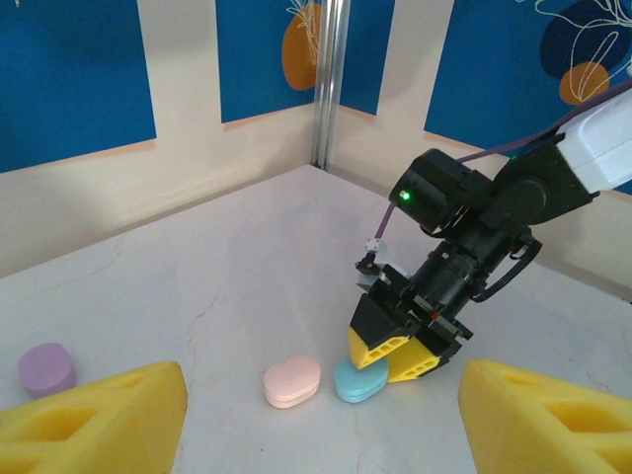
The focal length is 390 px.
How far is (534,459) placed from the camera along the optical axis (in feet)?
0.204

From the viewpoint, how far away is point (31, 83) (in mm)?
456

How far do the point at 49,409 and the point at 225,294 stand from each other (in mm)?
445

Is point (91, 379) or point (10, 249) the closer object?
point (91, 379)

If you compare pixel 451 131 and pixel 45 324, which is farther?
pixel 451 131

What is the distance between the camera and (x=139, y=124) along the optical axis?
0.575 metres

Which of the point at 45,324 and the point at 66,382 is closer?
the point at 66,382

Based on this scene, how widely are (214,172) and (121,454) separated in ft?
2.259

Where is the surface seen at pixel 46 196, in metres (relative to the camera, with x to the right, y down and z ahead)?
(-0.362, -0.054, 0.517)

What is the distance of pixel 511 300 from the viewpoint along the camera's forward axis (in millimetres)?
542

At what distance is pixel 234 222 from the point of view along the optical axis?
654 mm

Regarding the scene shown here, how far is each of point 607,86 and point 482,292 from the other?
0.409m

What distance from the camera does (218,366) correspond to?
41.2 cm

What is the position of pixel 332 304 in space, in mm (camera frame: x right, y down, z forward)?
(20, 89, 507)

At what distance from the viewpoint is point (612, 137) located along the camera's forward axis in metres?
0.272

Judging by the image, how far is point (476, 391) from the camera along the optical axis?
0.267 ft

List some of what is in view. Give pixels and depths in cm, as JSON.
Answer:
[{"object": "pink case", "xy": [291, 381], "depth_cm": 37.5}]

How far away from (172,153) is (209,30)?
0.659 ft
